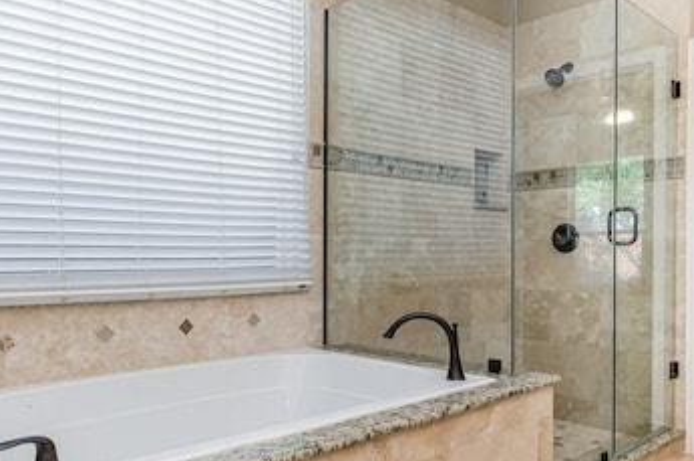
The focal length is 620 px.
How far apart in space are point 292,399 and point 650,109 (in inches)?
86.5

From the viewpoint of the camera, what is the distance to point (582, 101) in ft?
9.78

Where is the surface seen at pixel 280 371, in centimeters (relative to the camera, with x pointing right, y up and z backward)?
(-25, -54, -235)

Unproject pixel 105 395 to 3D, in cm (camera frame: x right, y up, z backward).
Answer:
(-74, -51, -193)

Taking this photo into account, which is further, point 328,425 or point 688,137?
point 688,137

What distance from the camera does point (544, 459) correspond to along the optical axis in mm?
1905

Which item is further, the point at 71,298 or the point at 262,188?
the point at 262,188

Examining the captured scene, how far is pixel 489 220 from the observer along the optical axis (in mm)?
2732

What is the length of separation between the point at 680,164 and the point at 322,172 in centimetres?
173

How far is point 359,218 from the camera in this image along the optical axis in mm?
2755

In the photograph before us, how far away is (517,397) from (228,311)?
1109mm

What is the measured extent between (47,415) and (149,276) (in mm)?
542

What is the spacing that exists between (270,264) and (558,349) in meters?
1.41

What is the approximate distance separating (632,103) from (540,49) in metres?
0.52

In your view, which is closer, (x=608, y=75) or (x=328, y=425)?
(x=328, y=425)

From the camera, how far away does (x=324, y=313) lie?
2680 millimetres

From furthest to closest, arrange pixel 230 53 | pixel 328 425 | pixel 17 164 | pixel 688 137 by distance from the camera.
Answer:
1. pixel 688 137
2. pixel 230 53
3. pixel 17 164
4. pixel 328 425

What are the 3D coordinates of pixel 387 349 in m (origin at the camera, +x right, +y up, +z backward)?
(0.17, -0.50, -2.58)

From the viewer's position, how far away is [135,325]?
2.10 m

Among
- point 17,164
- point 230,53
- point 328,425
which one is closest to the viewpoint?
point 328,425

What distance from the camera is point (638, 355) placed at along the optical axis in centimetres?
293

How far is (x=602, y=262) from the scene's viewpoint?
2881 mm

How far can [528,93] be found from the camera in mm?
2829
